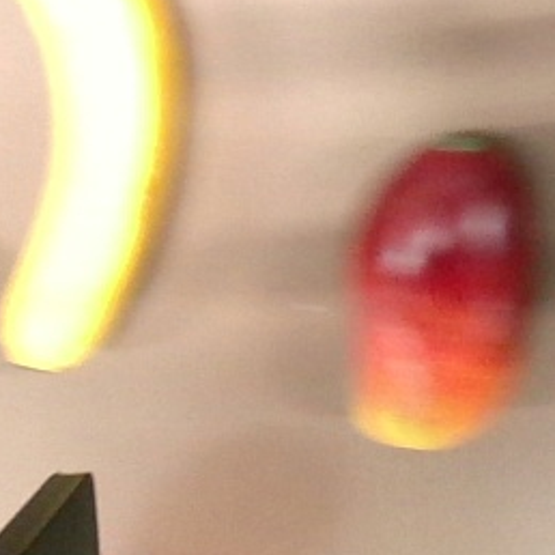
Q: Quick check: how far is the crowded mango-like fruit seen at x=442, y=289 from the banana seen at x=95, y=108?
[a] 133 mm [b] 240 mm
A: [a]
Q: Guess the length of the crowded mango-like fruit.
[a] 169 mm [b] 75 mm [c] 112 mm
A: [c]
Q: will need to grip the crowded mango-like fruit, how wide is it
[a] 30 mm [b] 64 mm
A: [b]
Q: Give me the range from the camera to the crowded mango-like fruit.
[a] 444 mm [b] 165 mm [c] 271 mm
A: [c]
